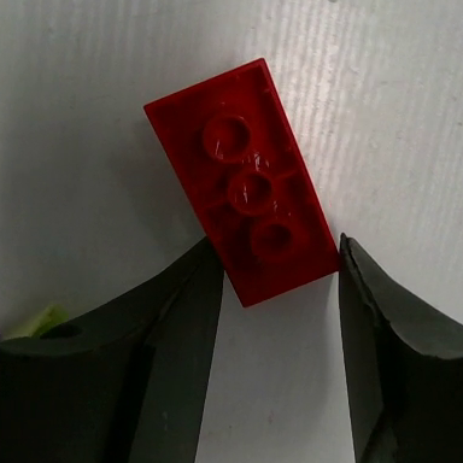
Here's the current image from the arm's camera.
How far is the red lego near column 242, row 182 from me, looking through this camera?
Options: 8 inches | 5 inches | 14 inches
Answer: 5 inches
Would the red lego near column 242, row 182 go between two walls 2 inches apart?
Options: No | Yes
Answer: Yes
